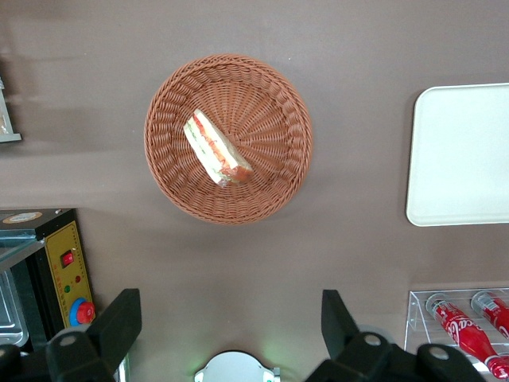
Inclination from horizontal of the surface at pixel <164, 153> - 59 degrees
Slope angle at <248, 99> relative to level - 5 degrees
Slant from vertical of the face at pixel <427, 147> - 90 degrees
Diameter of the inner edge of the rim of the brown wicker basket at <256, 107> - 10.8 inches
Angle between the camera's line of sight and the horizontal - 75 degrees
